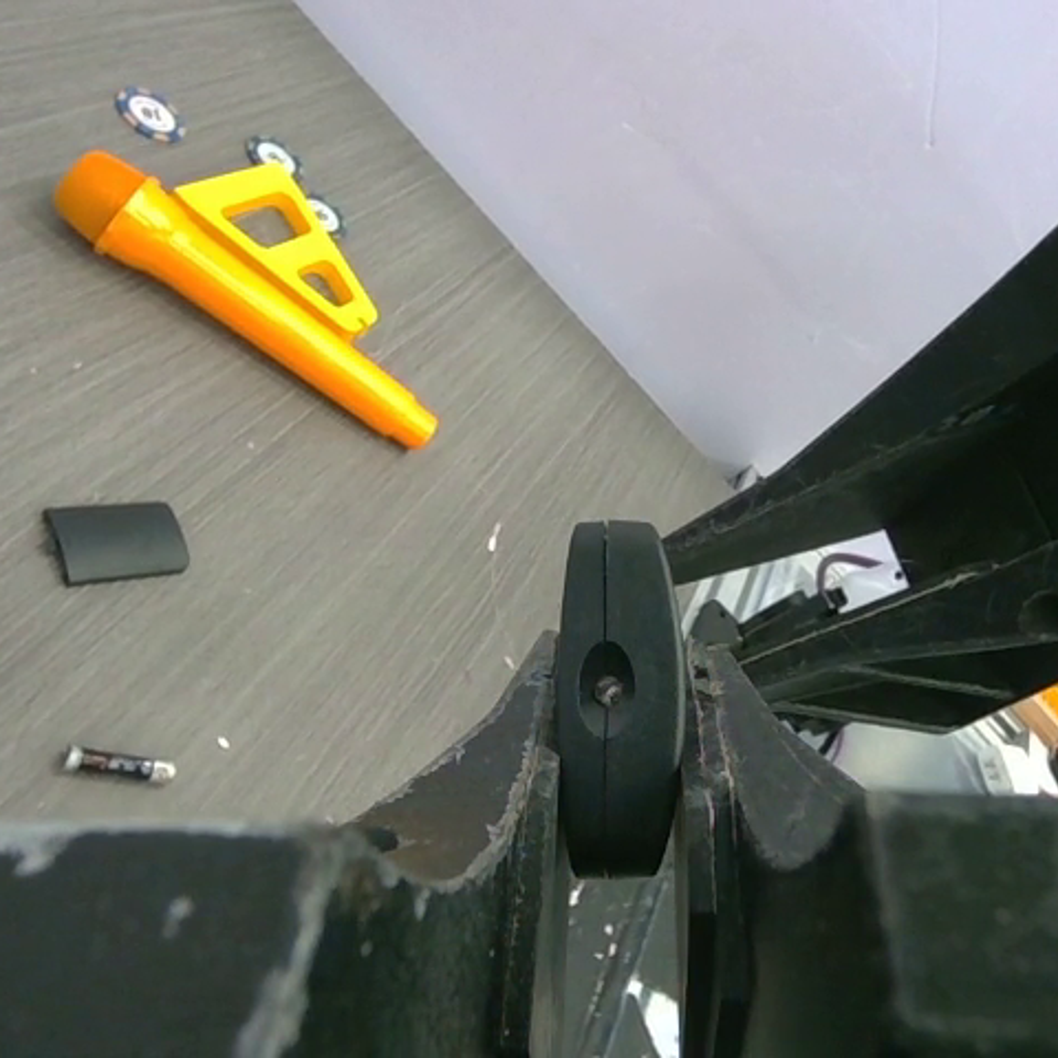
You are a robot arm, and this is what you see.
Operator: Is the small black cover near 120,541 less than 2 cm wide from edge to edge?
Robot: Nope.
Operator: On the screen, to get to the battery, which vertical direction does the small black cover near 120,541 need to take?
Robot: Down.
